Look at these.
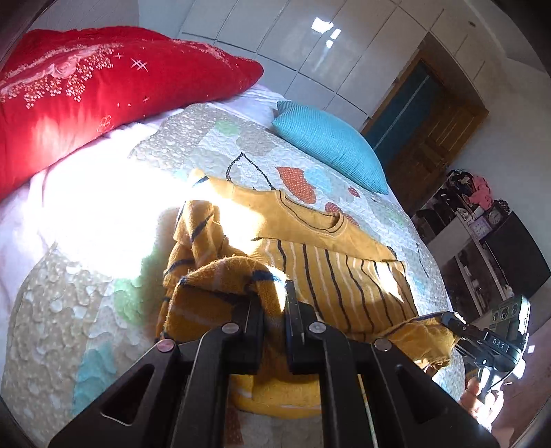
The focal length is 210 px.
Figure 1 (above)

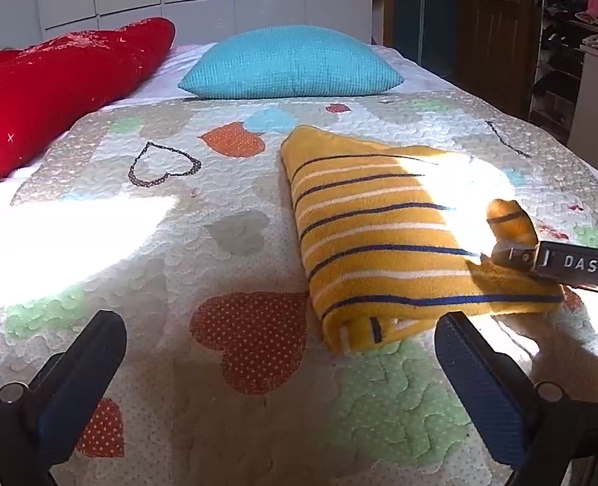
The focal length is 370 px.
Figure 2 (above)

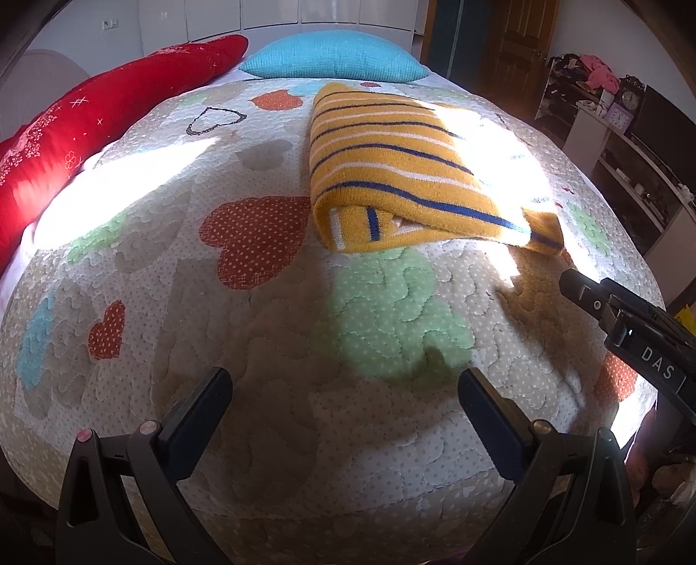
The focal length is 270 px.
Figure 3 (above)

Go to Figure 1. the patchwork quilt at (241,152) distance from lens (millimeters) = 422
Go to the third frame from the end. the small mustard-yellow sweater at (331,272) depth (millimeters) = 283
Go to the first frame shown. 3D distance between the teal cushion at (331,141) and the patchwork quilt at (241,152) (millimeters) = 273
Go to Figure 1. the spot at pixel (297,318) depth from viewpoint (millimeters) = 89
